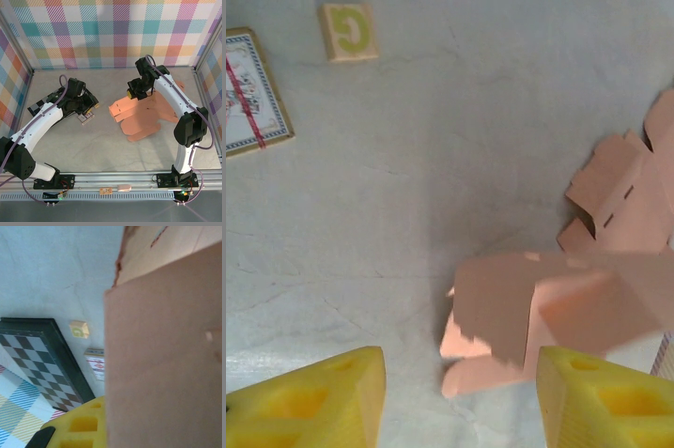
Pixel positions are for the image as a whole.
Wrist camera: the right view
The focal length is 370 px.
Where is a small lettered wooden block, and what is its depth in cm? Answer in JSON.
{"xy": [349, 31], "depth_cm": 22.0}
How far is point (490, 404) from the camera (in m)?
0.40
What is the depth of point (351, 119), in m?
0.25
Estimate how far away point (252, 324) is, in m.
0.24
